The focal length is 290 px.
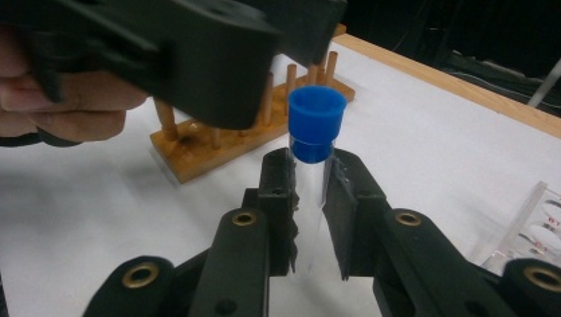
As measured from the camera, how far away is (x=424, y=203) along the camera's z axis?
0.260 metres

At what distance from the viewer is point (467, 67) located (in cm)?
183.1

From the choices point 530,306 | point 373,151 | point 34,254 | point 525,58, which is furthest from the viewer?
point 525,58

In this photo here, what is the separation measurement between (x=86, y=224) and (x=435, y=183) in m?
0.309

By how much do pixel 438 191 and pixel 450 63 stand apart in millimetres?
1956

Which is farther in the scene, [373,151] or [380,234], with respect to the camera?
[373,151]

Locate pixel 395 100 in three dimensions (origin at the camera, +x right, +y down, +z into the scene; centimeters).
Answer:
(15.1, -7.7, 38.5)

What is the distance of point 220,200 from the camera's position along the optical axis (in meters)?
0.255

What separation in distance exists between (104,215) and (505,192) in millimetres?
359

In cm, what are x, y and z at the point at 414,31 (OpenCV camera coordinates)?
(64.9, -61.7, 140.9)

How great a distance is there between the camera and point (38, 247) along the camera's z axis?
216mm

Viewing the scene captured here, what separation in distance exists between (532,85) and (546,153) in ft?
6.129

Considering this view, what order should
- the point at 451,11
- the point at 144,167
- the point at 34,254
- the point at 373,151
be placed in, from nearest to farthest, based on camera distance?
the point at 34,254 < the point at 144,167 < the point at 373,151 < the point at 451,11

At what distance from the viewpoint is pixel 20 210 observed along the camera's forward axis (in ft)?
0.788

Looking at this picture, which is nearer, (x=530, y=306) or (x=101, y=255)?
(x=530, y=306)

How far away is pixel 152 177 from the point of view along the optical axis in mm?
271

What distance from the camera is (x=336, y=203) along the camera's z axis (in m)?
0.090

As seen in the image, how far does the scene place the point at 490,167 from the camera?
0.297 metres

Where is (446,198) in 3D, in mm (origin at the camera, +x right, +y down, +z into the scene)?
(152, 36, 266)

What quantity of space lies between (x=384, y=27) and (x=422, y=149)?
4.351 ft

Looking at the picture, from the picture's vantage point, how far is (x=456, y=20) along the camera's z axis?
1412 millimetres

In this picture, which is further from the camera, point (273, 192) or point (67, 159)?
point (67, 159)

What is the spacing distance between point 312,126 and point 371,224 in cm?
3.2
